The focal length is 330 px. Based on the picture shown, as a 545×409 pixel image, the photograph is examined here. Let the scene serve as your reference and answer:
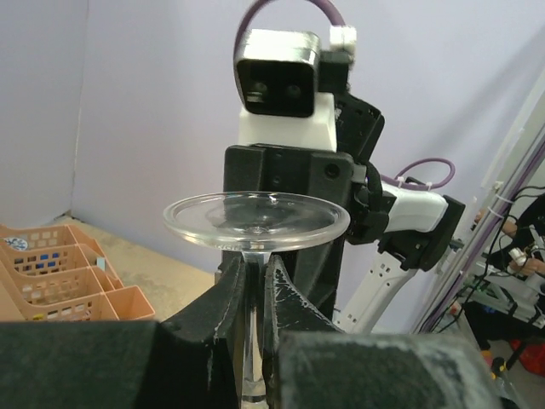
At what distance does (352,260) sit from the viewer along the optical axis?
0.867 m

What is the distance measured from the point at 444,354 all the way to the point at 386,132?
2.681ft

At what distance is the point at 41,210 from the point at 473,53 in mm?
1108

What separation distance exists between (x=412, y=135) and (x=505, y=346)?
1480 millimetres

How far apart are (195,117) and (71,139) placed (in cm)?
35.0

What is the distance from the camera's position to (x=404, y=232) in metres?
0.523

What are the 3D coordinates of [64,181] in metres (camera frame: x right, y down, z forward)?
(-0.586, -0.070, 0.904)

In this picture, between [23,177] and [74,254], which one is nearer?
[74,254]

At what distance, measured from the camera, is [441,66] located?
2.386 ft

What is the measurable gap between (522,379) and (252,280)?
2706 millimetres

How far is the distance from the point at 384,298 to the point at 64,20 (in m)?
0.865

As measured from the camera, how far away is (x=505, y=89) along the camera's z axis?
2.386 ft

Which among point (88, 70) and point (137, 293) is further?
point (88, 70)

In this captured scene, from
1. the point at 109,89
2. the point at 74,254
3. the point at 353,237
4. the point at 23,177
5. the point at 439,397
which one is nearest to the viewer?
the point at 439,397

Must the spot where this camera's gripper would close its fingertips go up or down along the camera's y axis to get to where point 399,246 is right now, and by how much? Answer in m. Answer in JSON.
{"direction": "down", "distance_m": 0.038}

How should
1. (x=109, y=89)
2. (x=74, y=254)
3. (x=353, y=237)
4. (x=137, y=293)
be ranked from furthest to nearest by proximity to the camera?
(x=109, y=89), (x=74, y=254), (x=137, y=293), (x=353, y=237)

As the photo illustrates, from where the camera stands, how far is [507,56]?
70.5cm

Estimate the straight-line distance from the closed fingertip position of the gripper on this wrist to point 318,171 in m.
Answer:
0.061

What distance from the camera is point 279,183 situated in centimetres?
19.3

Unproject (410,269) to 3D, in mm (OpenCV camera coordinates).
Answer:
(215, 100, 531)

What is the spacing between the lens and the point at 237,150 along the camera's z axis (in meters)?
0.184

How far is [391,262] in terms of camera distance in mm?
540

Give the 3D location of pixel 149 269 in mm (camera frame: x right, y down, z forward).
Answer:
(-322, 157, 834)

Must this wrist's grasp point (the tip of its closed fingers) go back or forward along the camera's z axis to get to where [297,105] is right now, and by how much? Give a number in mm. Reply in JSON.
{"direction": "forward", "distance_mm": 44}

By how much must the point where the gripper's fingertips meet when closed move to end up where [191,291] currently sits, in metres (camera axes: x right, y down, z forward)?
(-0.202, 0.182, 0.664)

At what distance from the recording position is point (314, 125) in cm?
19.7

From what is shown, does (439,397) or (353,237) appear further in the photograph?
(353,237)
